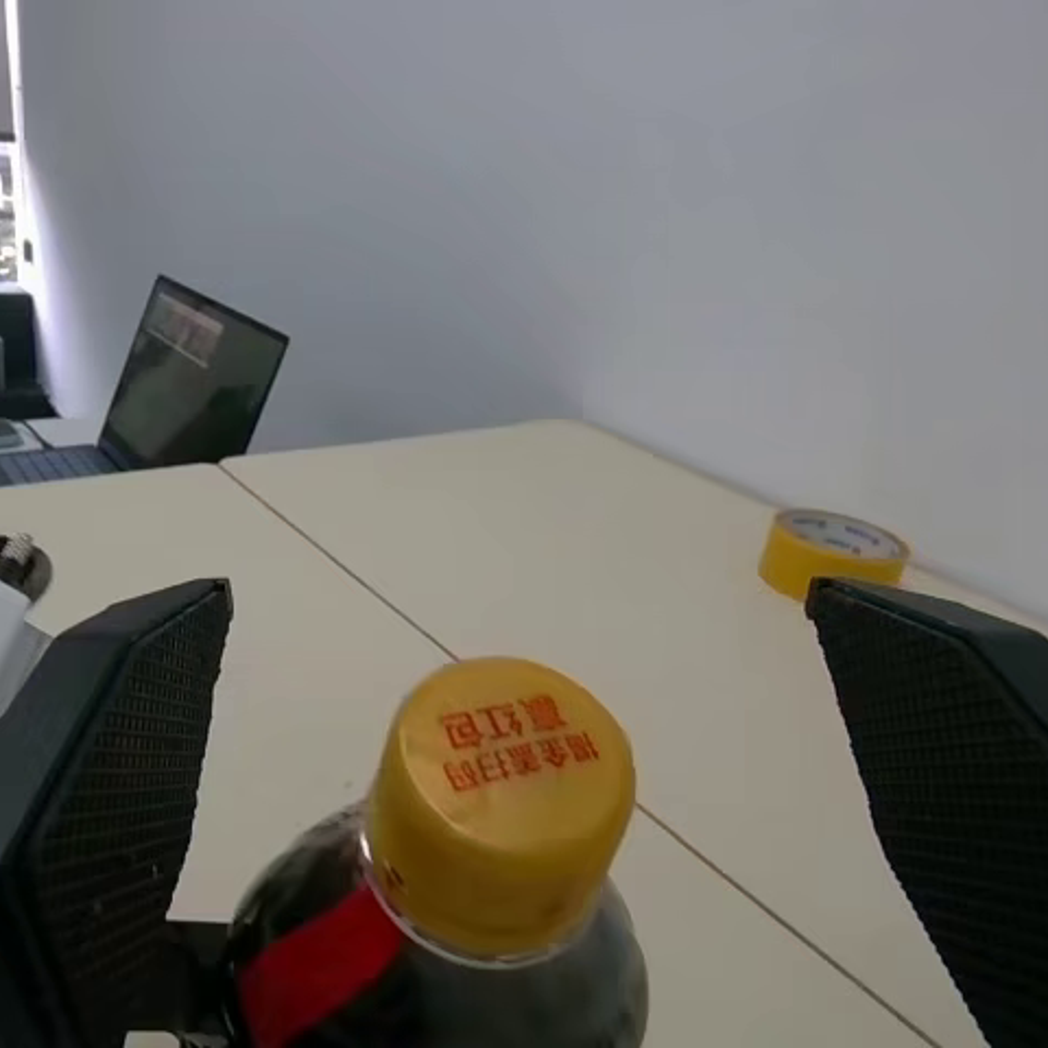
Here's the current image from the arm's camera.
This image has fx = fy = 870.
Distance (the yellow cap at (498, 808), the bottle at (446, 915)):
13 mm
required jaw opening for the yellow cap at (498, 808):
25 mm
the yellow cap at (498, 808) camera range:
85 mm
